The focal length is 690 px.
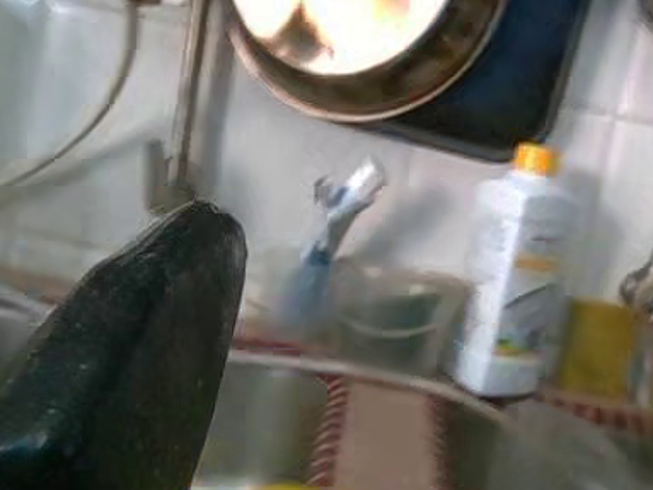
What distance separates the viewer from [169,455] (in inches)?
3.05

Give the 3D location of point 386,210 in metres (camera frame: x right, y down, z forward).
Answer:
(0.058, -0.033, 0.660)

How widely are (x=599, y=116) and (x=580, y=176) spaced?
0.06 metres

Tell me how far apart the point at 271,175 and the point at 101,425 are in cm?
61.1

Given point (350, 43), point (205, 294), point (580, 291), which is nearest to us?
point (205, 294)

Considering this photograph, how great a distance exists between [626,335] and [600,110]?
0.22 m

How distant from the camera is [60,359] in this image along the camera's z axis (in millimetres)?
64

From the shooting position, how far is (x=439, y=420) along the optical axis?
0.53m

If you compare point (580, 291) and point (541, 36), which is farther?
point (580, 291)

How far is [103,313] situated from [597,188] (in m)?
0.64

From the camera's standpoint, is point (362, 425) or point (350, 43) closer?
point (362, 425)

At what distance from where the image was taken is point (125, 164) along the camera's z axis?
26.65 inches

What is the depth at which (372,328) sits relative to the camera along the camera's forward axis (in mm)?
565

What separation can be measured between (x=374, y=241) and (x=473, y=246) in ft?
0.35

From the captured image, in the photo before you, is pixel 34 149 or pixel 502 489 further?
pixel 34 149

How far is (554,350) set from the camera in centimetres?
65.1

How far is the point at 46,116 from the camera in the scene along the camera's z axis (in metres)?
0.68

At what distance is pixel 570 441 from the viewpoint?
56.5 centimetres

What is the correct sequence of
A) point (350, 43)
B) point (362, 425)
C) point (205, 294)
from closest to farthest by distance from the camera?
point (205, 294), point (362, 425), point (350, 43)

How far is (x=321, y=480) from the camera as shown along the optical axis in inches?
16.44

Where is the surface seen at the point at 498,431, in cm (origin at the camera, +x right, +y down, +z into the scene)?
(14.1, 15.2, 55.8)

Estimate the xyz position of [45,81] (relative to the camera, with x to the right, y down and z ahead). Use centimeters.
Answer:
(-26.4, -15.6, 67.4)

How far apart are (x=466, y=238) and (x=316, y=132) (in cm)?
17.7
